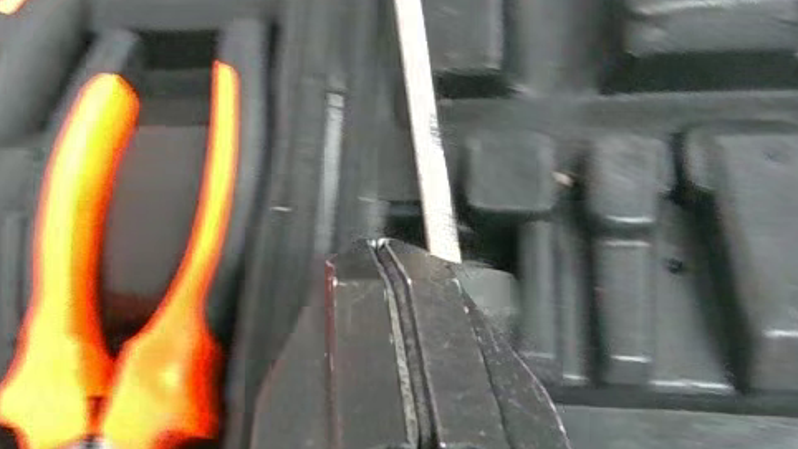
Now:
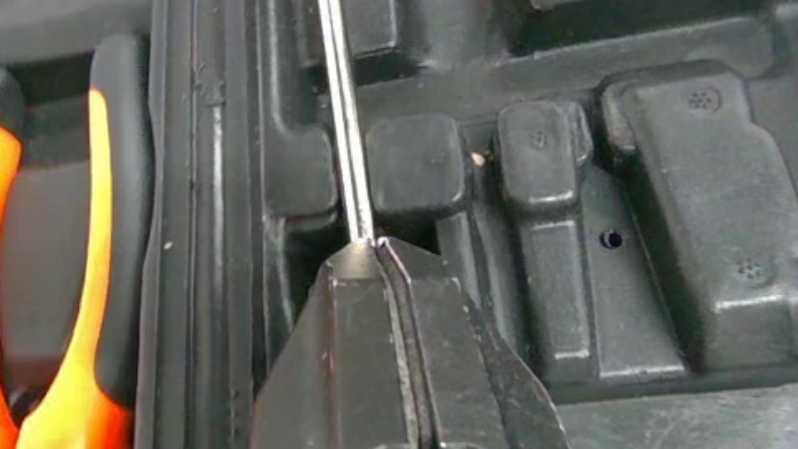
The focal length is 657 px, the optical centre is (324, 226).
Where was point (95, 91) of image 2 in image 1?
[222, 65]
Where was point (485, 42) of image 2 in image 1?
[578, 78]
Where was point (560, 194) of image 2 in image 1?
[637, 217]
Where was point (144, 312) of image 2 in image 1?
[252, 264]
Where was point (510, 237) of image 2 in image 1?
[587, 248]
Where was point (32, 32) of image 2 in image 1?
[166, 4]
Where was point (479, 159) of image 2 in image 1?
[563, 178]
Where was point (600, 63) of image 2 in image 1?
[679, 112]
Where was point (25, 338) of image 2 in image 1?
[127, 275]
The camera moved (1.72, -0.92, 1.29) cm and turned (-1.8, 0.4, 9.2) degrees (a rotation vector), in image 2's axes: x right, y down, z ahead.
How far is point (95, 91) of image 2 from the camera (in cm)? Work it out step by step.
Same point in image 1: (222, 65)
Lens distortion: small
Corrected for the turn = (222, 65) rotated by (1.8, -0.4, -9.2) degrees = (190, 62)
Parallax in x = 190 - 95 = 95 px
Pixels from centre = 190 - 324 = -134 px
Depth = (focal length · move right - pixels from centre · move ahead) / parallax = (657 · 1.72 - (-134) · 1.29) / 95 = (1130.04 - (-172.86)) / 95 = 1302.9 / 95 = 13.7 cm
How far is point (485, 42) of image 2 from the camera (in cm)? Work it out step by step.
Same point in image 1: (578, 78)
Lens distortion: small
Corrected for the turn = (578, 78) rotated by (1.8, -0.4, -9.2) degrees = (546, 18)
Parallax in x = 546 - 485 = 61 px
Pixels from centre = 546 - 324 = 222 px
Depth = (focal length · move right - pixels from centre · move ahead) / parallax = (657 · 1.72 - 222 · 1.29) / 61 = (1130.04 - 286.38) / 61 = 843.66 / 61 = 13.8 cm
